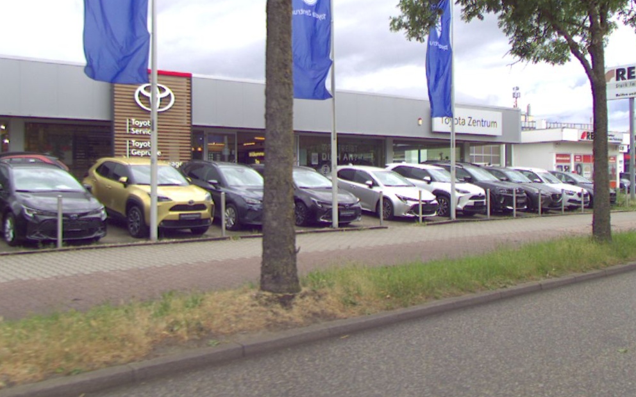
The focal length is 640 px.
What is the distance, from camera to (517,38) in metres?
13.4

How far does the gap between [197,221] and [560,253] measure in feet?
23.9

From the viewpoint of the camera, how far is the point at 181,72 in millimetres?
19067

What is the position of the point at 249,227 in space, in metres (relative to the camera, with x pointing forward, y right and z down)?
(15.48, -1.68, 0.68)

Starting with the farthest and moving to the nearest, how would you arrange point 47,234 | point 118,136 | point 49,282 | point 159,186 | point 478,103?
1. point 478,103
2. point 118,136
3. point 159,186
4. point 47,234
5. point 49,282

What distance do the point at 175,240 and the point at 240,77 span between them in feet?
31.5

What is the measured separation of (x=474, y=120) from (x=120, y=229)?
703 inches

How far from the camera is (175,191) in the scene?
13.3 meters

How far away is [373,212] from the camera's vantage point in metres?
20.1

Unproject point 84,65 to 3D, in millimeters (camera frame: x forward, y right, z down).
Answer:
(11202, -4221, -2315)

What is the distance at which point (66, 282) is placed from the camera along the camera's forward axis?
8.05m

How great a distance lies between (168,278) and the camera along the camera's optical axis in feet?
28.1

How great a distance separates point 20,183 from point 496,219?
13.3 meters

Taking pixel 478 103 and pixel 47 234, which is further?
pixel 478 103

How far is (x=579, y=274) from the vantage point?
952cm

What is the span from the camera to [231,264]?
9875mm

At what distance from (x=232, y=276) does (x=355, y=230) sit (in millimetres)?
6919

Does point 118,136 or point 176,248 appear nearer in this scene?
point 176,248

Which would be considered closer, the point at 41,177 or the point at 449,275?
the point at 449,275

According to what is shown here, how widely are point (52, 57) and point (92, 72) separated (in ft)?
22.1

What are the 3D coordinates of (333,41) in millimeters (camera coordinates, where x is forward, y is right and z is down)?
(15641, 373, -3738)

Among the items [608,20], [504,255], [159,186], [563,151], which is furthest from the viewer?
[563,151]

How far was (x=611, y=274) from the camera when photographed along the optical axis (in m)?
10.00
